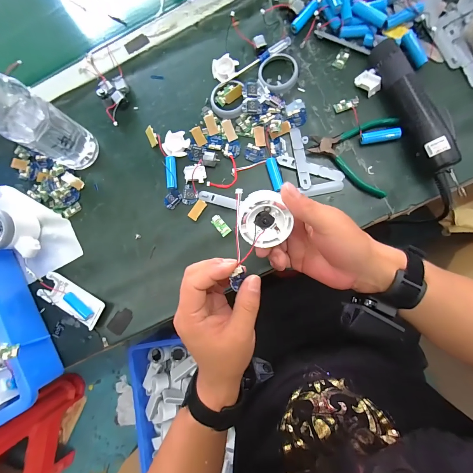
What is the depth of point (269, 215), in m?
0.242
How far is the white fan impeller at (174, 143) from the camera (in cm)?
38.8
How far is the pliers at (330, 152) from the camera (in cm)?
34.9
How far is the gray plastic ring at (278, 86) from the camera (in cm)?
37.6
